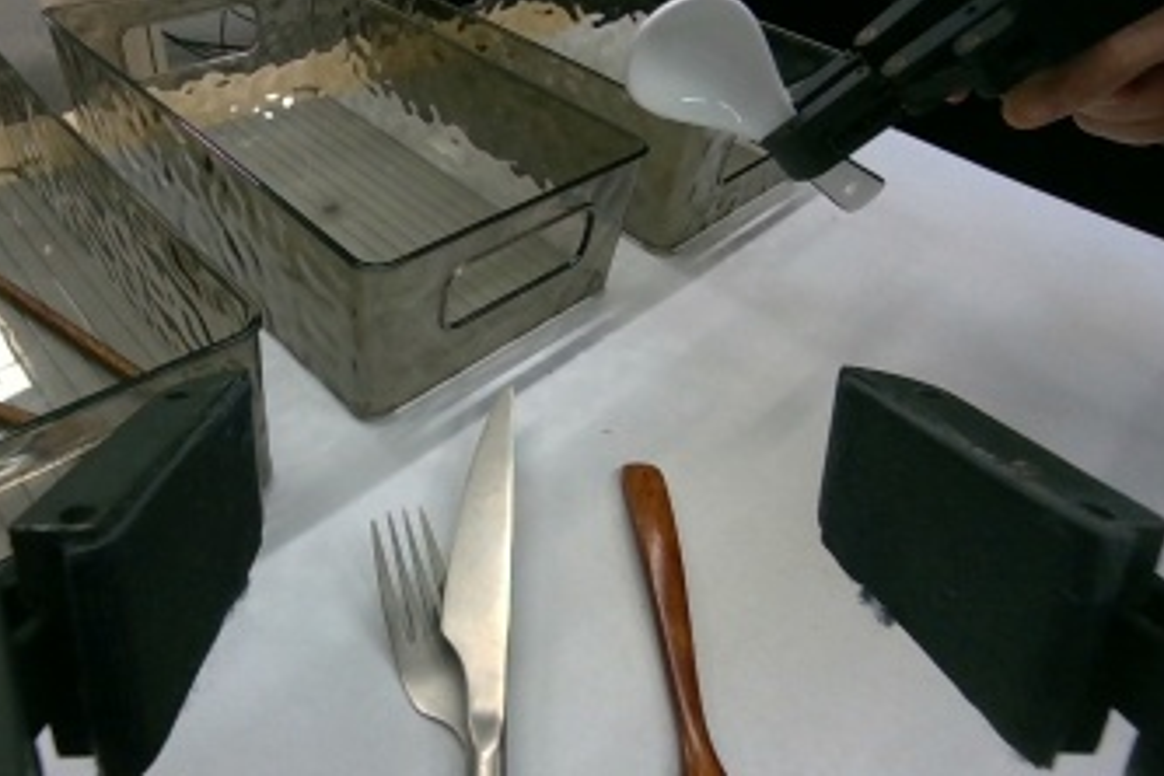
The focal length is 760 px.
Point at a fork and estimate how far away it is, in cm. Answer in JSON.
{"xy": [428, 662], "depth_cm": 22.7}
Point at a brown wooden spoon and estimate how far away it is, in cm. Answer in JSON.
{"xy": [644, 487], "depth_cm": 27.8}
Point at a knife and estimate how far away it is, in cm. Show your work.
Pixel: (480, 575)
Endpoints: (450, 580), (510, 582)
Size in pixels = √((510 − 450)² + (582 − 580)²) = 60 px
Real size ≈ 1.9 cm
Depth = focal length × real size / size in pixels = 760 × 1.9 / 60 = 24.1 cm
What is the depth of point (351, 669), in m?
0.23
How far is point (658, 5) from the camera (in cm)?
50.0
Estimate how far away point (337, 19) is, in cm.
44.6
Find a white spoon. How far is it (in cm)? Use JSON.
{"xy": [700, 68], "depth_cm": 25.1}
